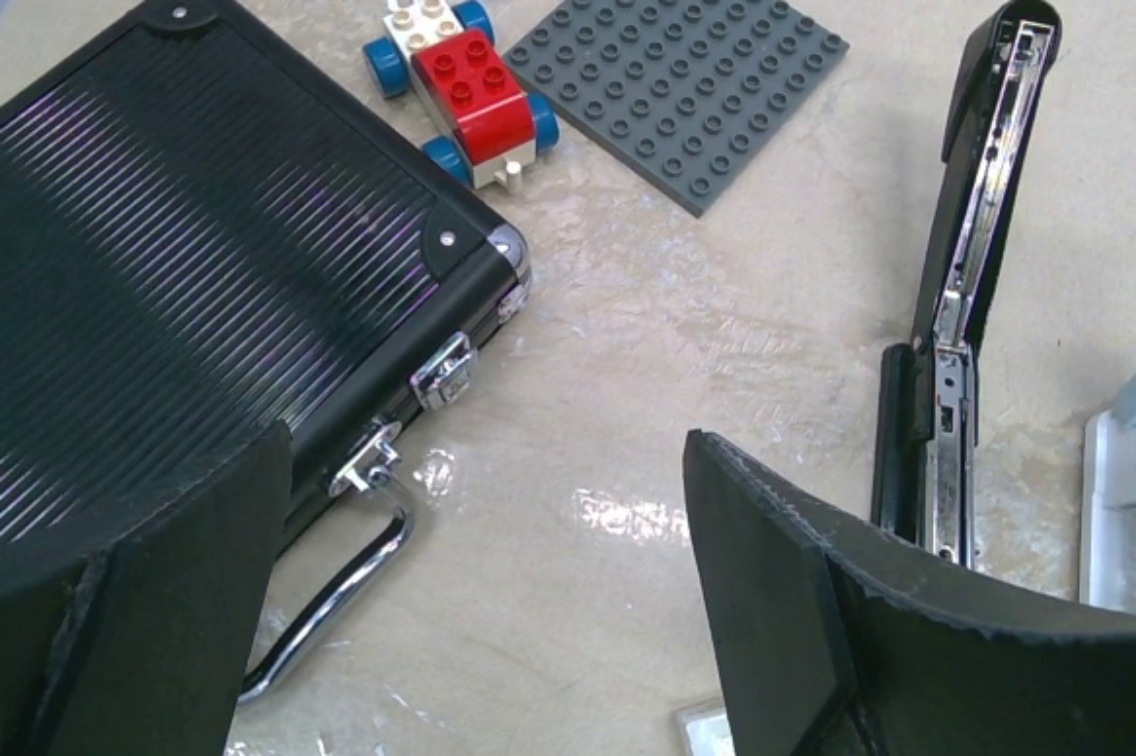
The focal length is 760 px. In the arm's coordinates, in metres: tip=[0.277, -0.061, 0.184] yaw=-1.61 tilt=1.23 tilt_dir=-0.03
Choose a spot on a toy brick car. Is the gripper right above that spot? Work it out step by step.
Toy brick car: pixel (462, 86)
Going straight down, the gripper lands at: (508, 543)
Offset right in the picture ~ -0.020 m
Offset up in the picture ~ 0.184 m
Picture right, in the arm's axes = (cos(yaw), sin(yaw)) = (cos(-1.61), sin(-1.61)) = (-0.039, -0.999)
Picture up, in the arm's axes = (-sin(yaw), cos(yaw)) = (0.999, -0.039)
Move = offset right * picture right + offset up * picture up = -0.020 * (-0.039, -0.999) + 0.184 * (0.999, -0.039) = (0.185, 0.013) m
Target = tip + move = (0.277, -0.061) + (0.185, 0.013) = (0.462, -0.048) m
Length of the move = sqrt(0.185**2 + 0.013**2) = 0.185 m
Lined up (within 0.02 m)? 0.185 >= 0.02, so no
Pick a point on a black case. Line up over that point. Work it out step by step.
Black case: pixel (127, 297)
Going straight down, the gripper lands at: (508, 543)
Offset right in the picture ~ -0.137 m
Offset up in the picture ~ 0.080 m
Picture right, in the arm's axes = (cos(yaw), sin(yaw)) = (cos(-1.61), sin(-1.61)) = (-0.039, -0.999)
Picture up, in the arm's axes = (-sin(yaw), cos(yaw)) = (0.999, -0.039)
Move = offset right * picture right + offset up * picture up = -0.137 * (-0.039, -0.999) + 0.080 * (0.999, -0.039) = (0.085, 0.134) m
Target = tip + move = (0.277, -0.061) + (0.085, 0.134) = (0.362, 0.073) m
Length of the move = sqrt(0.085**2 + 0.134**2) = 0.159 m
Lined up before moving (within 0.02 m)? 0.159 >= 0.02, so no
